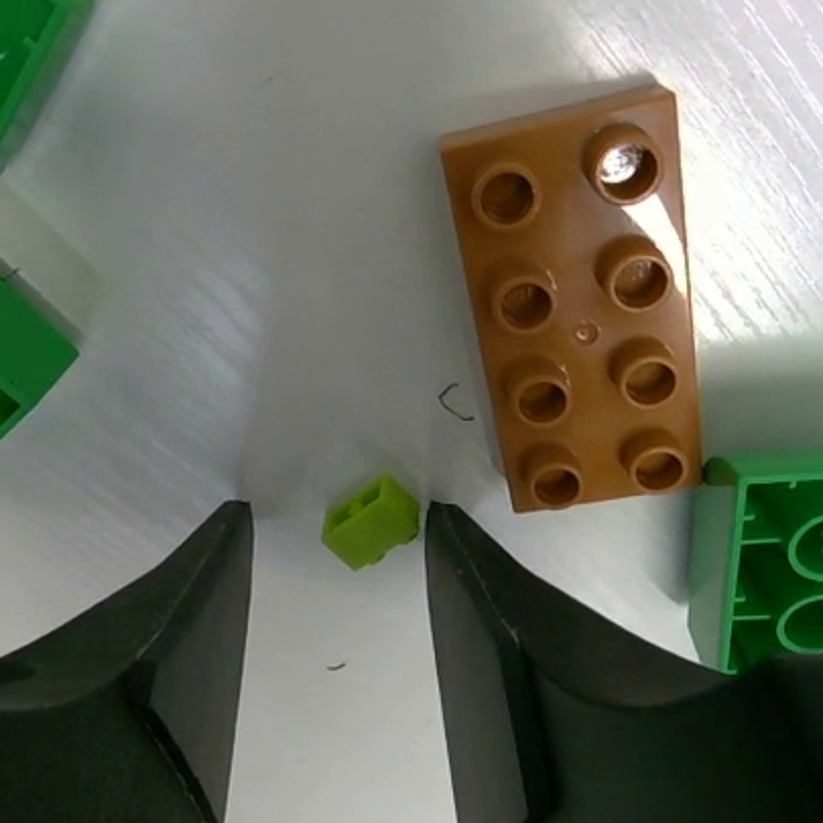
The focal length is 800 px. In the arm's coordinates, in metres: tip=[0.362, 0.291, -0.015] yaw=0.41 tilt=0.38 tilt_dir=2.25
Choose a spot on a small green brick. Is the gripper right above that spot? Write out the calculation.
Small green brick: at (374, 521)
Going straight down, the gripper lands at: (337, 515)
Gap right in the picture ≈ 0.007 m
Gap up in the picture ≈ 0.000 m
Picture right, in the arm's axes = (cos(yaw), sin(yaw)) = (cos(0.41), sin(0.41)) = (0.917, 0.399)
Picture up, in the arm's axes = (-sin(yaw), cos(yaw)) = (-0.399, 0.917)
Move = gap right * picture right + gap up * picture up = 0.007 * (0.917, 0.399) + 0.000 * (-0.399, 0.917) = (0.006, 0.003) m
Goal = tip + move = (0.362, 0.291) + (0.006, 0.003) = (0.368, 0.294) m
Distance to move = sqrt(0.006^2 + 0.003^2) = 0.007 m
Lined up (within 0.02 m)? 0.007 < 0.02, so yes
